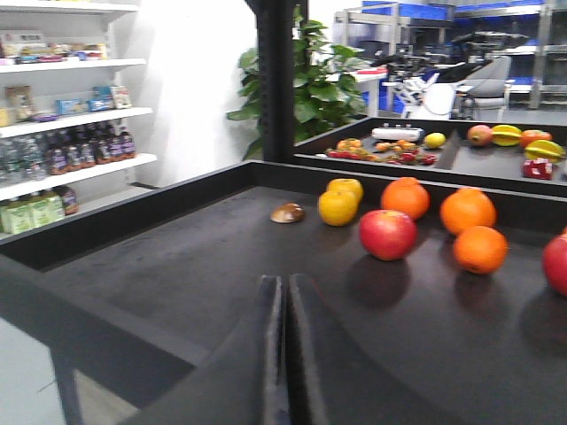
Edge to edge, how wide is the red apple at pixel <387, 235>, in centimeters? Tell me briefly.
Close to 10 cm.
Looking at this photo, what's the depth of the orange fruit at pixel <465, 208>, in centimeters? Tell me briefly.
82 cm.
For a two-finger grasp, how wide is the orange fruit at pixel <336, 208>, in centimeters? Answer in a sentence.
That'd be about 8 cm.
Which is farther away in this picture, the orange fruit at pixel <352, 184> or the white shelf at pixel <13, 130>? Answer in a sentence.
That would be the white shelf.
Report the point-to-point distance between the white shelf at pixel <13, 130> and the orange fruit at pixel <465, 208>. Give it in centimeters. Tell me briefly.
217 cm or so.
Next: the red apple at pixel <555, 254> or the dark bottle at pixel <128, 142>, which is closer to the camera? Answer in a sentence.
I'd say the red apple.
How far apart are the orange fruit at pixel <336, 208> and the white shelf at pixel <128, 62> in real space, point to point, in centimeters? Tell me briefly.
Best guess: 217 cm.
